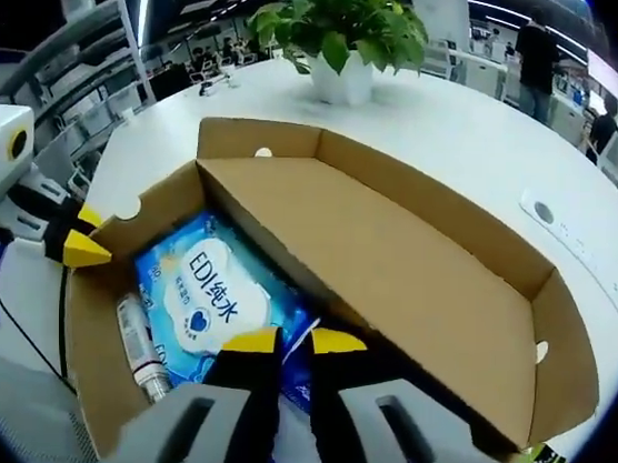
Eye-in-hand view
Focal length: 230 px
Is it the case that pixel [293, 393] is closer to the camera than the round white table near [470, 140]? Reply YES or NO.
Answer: YES
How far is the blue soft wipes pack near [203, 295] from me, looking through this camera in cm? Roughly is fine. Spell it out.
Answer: Fifteen centimetres
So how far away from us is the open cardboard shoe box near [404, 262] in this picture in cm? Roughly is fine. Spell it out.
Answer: Thirteen centimetres
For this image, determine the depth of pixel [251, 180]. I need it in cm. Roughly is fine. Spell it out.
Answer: Seventeen centimetres
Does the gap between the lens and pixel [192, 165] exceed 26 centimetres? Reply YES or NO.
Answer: NO
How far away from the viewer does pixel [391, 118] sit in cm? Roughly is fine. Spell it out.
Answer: Forty centimetres
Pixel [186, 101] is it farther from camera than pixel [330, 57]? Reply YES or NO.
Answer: YES
